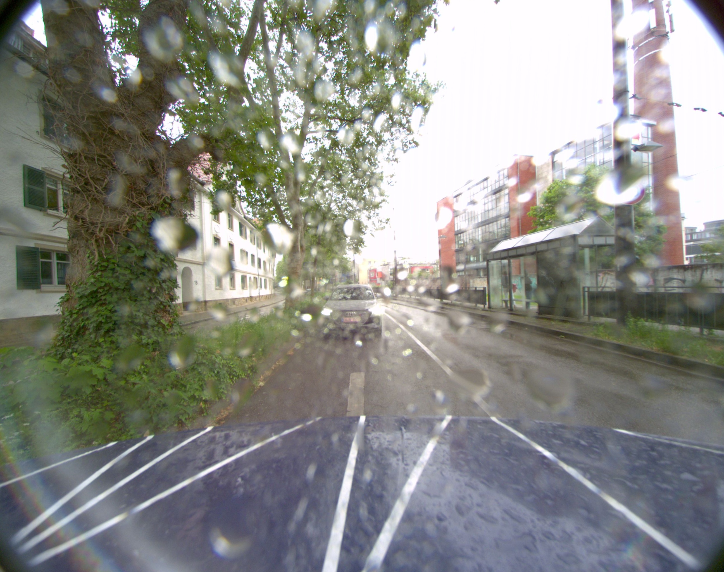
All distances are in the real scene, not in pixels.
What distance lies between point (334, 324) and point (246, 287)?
26.4 m

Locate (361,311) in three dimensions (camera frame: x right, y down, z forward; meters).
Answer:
(-0.08, 0.68, 7.61)

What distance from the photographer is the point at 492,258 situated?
1134cm

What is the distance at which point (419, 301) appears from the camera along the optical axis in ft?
70.7

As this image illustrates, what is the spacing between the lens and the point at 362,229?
2082cm

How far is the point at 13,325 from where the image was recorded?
8.60m

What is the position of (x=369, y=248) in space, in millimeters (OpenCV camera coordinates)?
(528, -3621, 22686)

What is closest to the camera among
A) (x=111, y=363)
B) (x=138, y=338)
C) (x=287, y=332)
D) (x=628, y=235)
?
(x=111, y=363)

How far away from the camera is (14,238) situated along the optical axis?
8.72 metres

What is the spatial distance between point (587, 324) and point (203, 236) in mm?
23448

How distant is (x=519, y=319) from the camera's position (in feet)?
31.6

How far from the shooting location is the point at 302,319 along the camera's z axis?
9.11m

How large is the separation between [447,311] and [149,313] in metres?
13.9

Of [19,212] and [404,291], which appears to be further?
[404,291]

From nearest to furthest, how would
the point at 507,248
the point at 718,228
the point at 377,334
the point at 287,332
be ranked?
the point at 287,332 < the point at 377,334 < the point at 507,248 < the point at 718,228

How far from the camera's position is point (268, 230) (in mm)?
19907

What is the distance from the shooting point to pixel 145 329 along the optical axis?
123 inches

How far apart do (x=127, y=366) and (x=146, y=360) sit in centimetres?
20

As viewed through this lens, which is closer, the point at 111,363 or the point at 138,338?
the point at 111,363

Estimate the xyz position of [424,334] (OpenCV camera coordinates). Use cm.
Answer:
(202, 151, 839)

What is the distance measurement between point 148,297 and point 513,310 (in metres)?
12.5

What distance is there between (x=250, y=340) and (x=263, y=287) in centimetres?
3485

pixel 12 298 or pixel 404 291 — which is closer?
pixel 12 298
